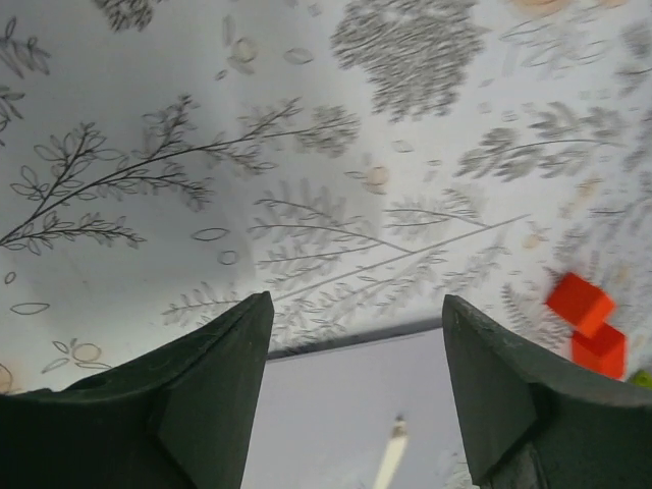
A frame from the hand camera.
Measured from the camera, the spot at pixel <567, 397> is 6.0 centimetres away.
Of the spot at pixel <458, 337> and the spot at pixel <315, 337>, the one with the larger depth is the spot at pixel <315, 337>.
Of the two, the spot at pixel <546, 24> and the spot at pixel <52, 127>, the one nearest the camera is the spot at pixel <52, 127>.
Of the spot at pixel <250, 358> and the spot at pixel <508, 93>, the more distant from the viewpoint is the spot at pixel <508, 93>.
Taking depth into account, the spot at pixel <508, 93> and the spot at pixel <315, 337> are 12.8 centimetres apart.
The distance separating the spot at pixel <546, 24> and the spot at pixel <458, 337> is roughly 12.8 centimetres.
